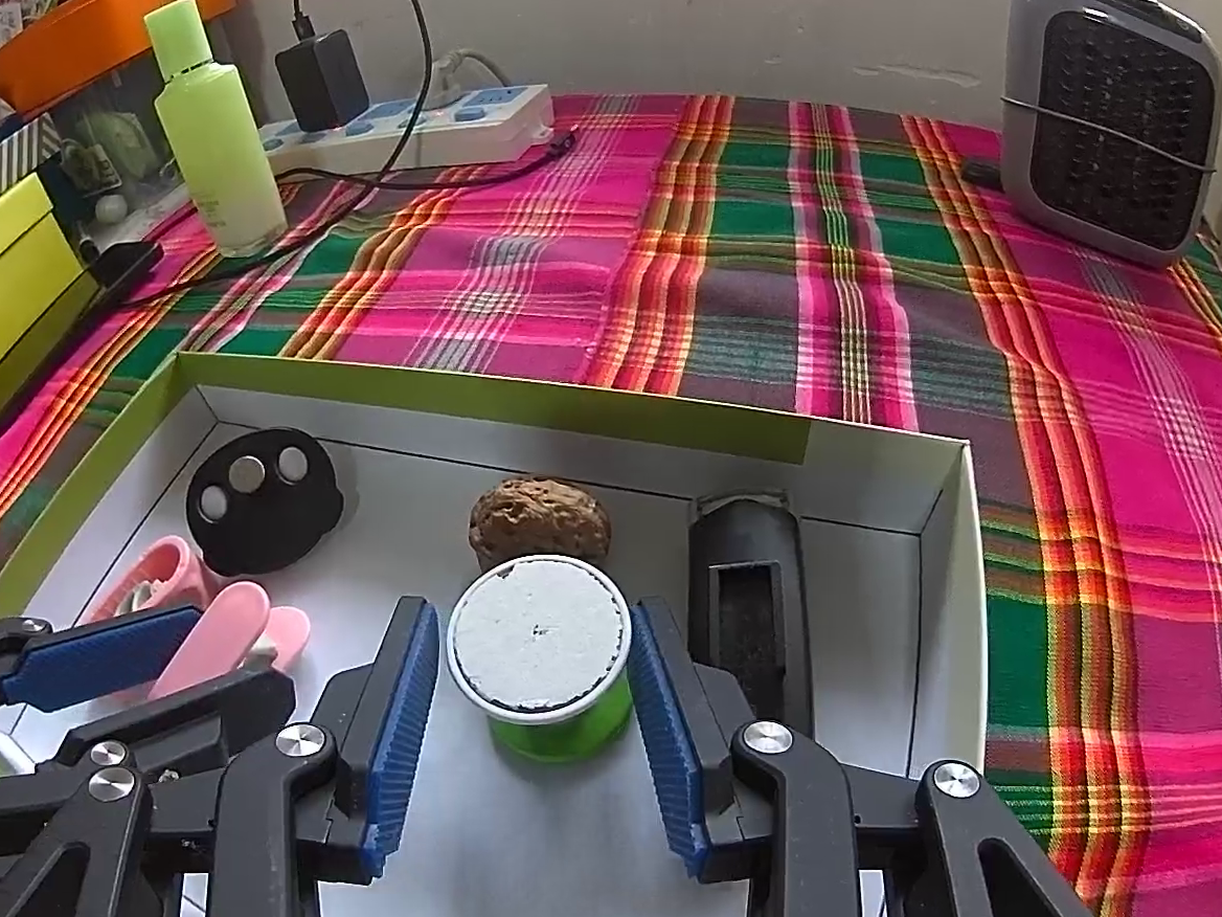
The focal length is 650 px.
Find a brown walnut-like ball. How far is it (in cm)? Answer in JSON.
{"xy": [539, 524], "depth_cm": 13.4}
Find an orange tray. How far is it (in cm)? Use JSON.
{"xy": [111, 14], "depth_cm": 34.1}
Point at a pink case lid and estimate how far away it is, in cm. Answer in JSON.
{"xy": [217, 638], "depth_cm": 13.3}
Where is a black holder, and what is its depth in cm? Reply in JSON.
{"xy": [746, 591], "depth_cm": 11.9}
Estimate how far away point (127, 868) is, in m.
0.05
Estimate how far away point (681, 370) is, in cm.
19.8
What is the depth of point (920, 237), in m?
0.23
